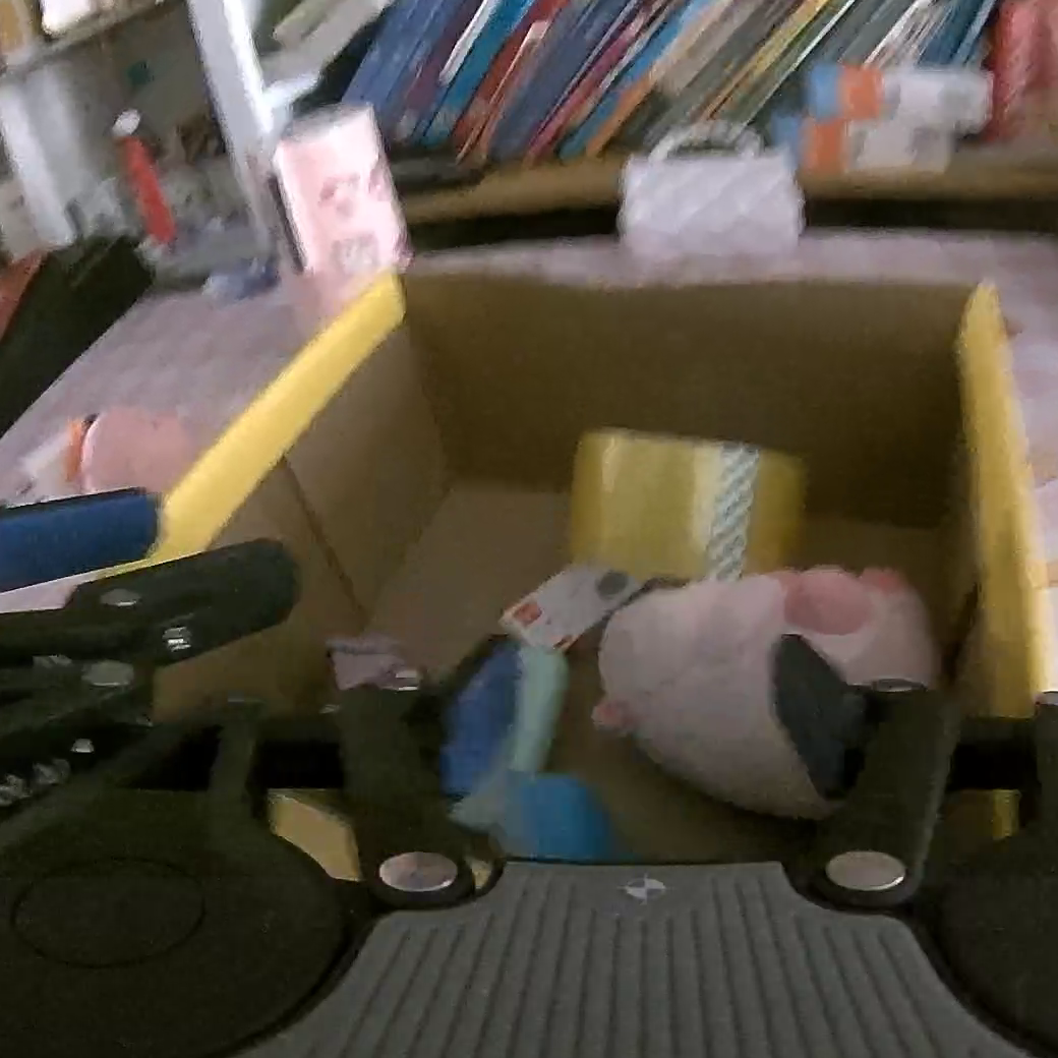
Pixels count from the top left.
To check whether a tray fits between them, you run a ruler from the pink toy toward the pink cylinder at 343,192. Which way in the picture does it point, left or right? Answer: right
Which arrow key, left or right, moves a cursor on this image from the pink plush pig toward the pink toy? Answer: left
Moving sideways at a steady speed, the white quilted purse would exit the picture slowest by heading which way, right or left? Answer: left
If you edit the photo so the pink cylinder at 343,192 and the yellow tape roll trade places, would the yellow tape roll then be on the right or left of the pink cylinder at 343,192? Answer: left
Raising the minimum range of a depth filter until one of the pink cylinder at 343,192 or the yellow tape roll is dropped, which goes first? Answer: the yellow tape roll
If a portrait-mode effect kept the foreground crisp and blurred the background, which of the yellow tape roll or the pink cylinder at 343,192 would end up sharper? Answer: the yellow tape roll
